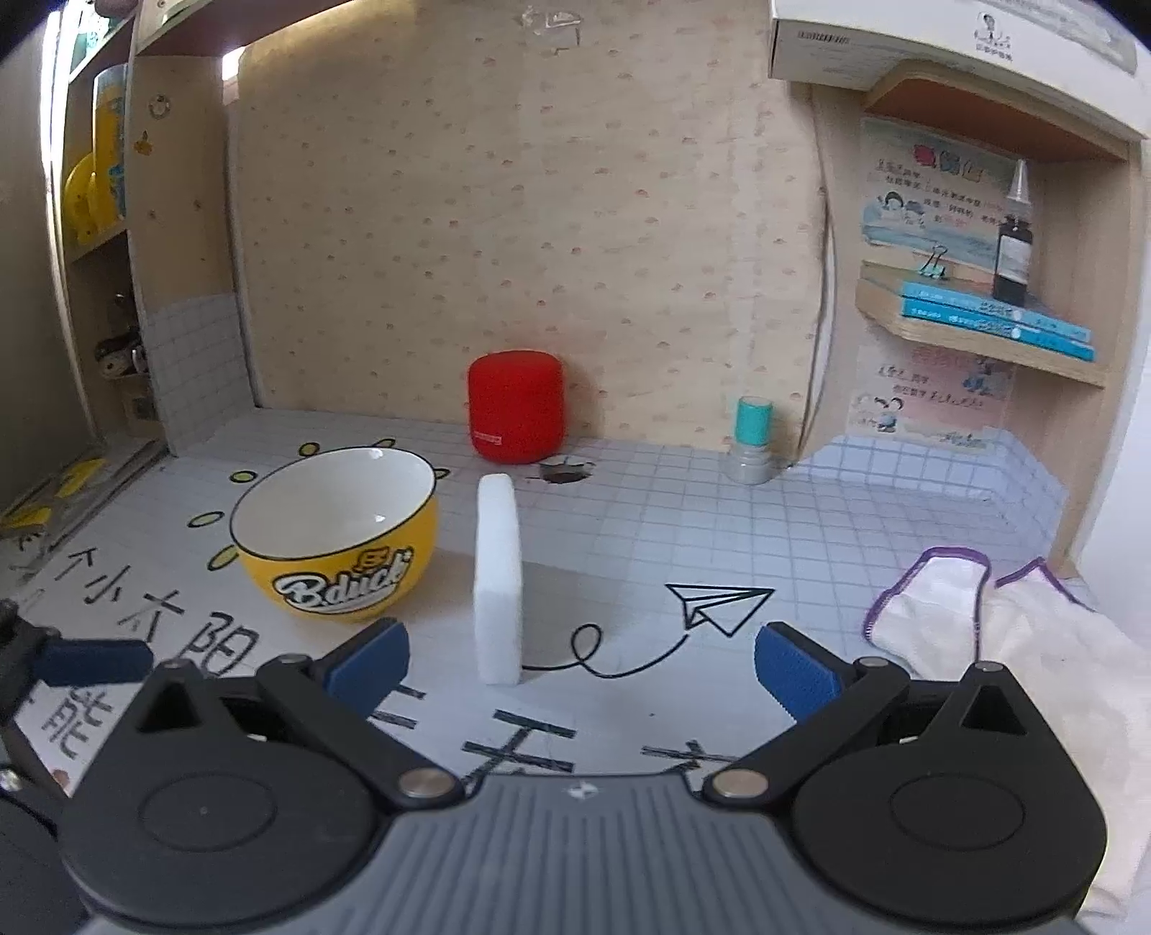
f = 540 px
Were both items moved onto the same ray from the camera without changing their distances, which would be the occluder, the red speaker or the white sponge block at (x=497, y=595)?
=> the white sponge block
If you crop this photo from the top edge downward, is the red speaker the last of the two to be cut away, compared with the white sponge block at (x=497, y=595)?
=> no
